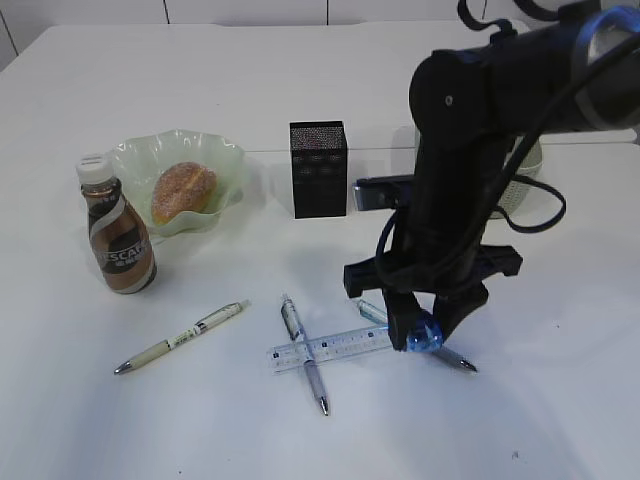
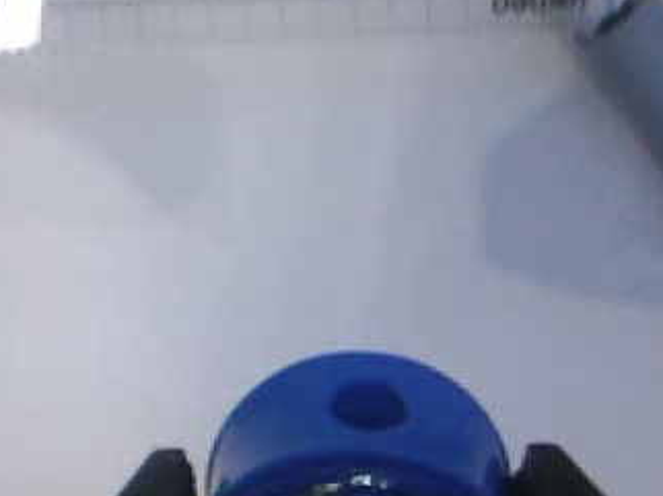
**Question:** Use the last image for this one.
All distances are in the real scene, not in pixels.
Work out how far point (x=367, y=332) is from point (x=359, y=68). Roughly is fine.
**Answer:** Approx. 2 inches.

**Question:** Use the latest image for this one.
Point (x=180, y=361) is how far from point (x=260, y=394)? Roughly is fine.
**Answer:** Approx. 3 inches.

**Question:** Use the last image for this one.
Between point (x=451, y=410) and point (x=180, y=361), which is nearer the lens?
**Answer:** Point (x=451, y=410).

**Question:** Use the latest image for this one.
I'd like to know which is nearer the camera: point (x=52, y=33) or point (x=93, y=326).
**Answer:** Point (x=52, y=33).

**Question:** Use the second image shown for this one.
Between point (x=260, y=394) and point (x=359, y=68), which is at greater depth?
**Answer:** Point (x=359, y=68).

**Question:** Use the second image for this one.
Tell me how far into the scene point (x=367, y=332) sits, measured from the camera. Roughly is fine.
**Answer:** Approx. 7 inches.

